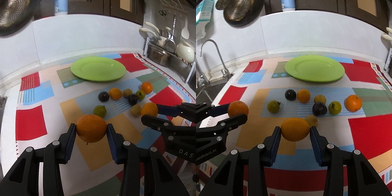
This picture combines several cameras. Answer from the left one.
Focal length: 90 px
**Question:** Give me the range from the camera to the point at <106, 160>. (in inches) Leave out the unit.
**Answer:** 5

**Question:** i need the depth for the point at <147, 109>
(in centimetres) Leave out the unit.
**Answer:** 14

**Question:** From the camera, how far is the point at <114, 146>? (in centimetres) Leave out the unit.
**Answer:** 8

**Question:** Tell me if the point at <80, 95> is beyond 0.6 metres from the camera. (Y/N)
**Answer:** N.

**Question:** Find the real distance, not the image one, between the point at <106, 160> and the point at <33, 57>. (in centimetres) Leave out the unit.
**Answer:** 43

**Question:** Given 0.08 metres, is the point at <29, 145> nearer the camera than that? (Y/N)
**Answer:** N.

